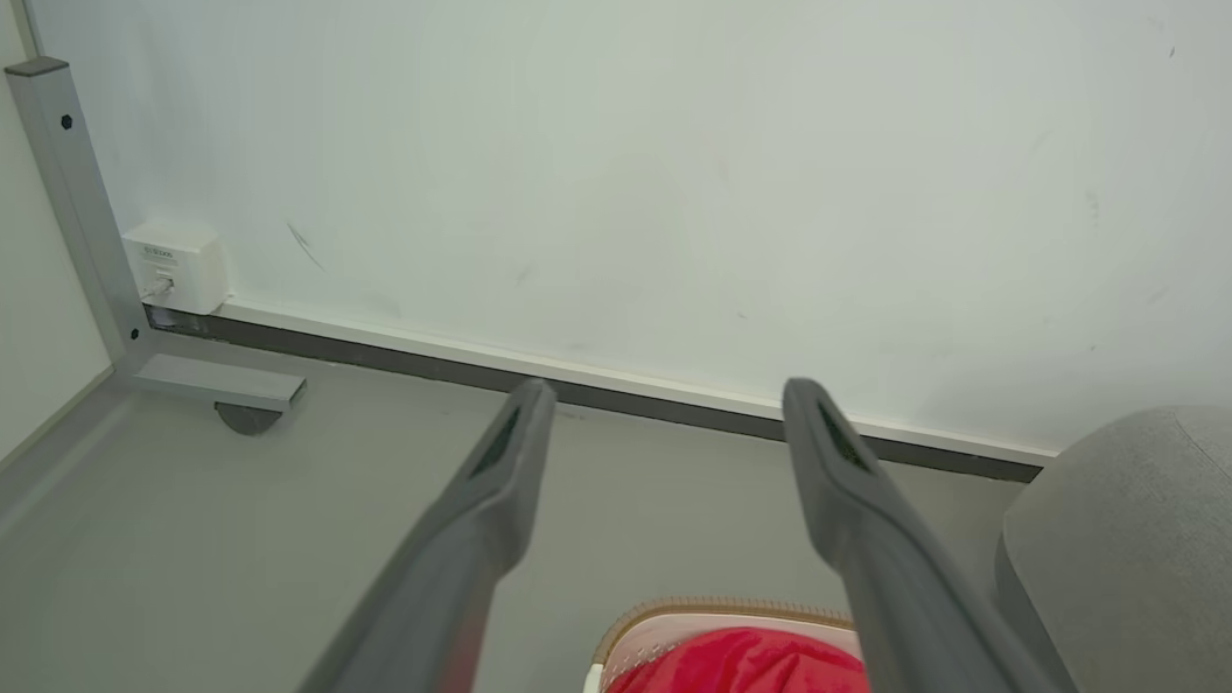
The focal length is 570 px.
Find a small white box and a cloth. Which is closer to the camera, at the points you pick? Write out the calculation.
Small white box: at (174, 252), depth ≈ 64.6 cm
Cloth: at (750, 686), depth ≈ 43.2 cm
Comparison: 43.2 < 64.6
Answer: cloth
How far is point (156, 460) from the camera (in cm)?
60.8
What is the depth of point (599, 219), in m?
0.67
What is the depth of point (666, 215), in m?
0.67
